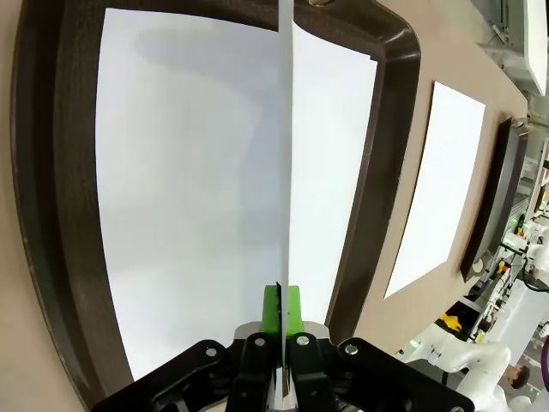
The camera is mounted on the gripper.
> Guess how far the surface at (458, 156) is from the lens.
407 millimetres
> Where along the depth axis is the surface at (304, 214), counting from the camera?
249 millimetres
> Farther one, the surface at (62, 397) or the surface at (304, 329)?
the surface at (62, 397)
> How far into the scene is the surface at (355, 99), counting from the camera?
238 millimetres
